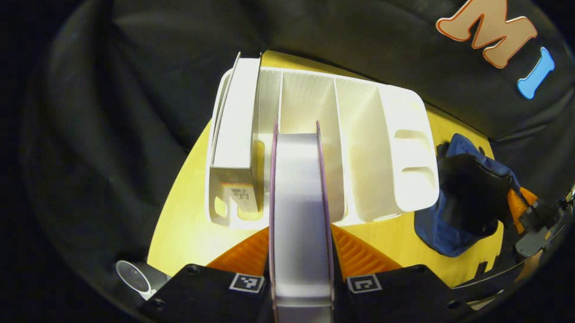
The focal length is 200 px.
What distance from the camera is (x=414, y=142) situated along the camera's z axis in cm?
27.5

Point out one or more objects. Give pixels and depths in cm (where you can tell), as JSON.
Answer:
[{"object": "book", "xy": [301, 225], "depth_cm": 10.5}, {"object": "bookshelf", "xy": [365, 153], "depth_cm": 33.6}, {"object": "schoolbag", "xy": [464, 207]}]

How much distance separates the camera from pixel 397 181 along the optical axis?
0.246m

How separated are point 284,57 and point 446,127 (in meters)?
0.655

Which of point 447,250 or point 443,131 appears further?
point 443,131

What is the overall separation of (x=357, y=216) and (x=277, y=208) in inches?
11.50

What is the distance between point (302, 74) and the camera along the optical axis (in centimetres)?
24.5

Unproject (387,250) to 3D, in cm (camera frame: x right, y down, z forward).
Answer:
(20.2, 22.2, 32.7)

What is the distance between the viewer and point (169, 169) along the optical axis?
653 millimetres

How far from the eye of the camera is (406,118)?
0.269 metres

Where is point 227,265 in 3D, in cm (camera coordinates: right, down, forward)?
(-3.4, 6.5, 8.7)

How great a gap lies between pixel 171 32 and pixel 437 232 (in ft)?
2.797

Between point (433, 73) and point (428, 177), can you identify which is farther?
point (433, 73)

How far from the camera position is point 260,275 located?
81 millimetres

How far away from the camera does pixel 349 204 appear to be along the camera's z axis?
35.8 centimetres

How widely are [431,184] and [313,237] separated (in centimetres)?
28.2

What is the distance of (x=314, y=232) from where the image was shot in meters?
0.102

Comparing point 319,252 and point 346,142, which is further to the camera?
point 346,142
